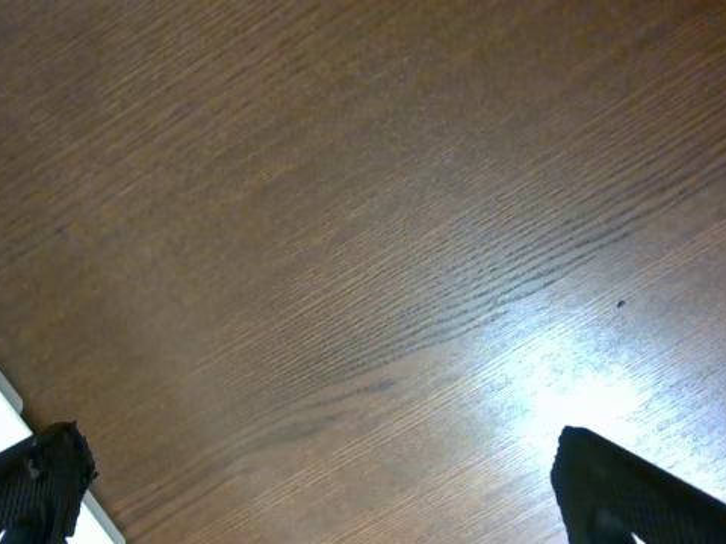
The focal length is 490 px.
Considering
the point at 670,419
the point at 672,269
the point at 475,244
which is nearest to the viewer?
the point at 475,244

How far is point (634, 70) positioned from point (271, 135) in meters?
0.194

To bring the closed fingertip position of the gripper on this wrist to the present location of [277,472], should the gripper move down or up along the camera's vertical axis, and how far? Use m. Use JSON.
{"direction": "down", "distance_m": 0.084}

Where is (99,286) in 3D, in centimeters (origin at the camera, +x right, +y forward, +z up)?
(-14.0, 24.7, -0.8)

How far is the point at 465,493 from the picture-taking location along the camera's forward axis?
30.8 cm

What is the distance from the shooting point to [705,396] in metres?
0.320

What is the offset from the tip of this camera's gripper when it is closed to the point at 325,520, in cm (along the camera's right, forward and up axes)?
(-1.4, 20.3, -11.7)

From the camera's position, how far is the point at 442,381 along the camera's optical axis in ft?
0.952

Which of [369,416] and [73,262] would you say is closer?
[73,262]

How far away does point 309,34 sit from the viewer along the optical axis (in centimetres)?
24.0

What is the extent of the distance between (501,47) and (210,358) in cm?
22.5

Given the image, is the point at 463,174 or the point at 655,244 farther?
the point at 655,244

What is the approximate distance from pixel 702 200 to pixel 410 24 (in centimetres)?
19.1

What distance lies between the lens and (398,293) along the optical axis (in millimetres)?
275

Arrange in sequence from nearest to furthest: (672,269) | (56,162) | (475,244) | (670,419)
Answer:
(56,162), (475,244), (672,269), (670,419)

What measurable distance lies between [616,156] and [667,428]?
0.568 ft

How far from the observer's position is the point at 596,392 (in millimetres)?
308

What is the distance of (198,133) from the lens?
240mm

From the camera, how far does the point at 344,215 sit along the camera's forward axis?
0.856ft

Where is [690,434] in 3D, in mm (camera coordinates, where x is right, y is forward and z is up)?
(203, 324, -101)

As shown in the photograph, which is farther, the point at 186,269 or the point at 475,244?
the point at 475,244

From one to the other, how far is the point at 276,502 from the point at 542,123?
0.262 meters

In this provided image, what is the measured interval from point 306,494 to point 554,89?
26.7 cm

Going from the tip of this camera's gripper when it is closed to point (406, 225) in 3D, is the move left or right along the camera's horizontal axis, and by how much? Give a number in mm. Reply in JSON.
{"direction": "right", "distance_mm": 32}

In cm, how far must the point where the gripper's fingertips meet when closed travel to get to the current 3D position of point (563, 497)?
4.8

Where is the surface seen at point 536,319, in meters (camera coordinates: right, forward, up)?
(0.098, 0.291, -0.027)

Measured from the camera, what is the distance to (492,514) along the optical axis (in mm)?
314
